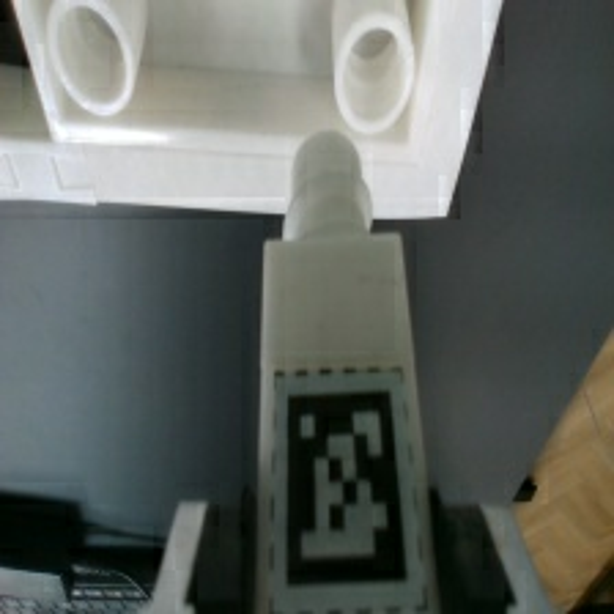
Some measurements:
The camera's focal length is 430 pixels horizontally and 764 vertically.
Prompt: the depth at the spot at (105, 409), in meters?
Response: 0.349 meters.

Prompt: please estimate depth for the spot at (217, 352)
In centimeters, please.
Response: 31.8 centimeters.

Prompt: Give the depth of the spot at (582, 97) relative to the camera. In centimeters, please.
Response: 22.5 centimeters.

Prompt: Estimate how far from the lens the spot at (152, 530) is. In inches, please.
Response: 17.9 inches.

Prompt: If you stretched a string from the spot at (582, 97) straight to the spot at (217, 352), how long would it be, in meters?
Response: 0.243 meters.

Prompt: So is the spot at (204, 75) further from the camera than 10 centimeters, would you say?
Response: Yes.

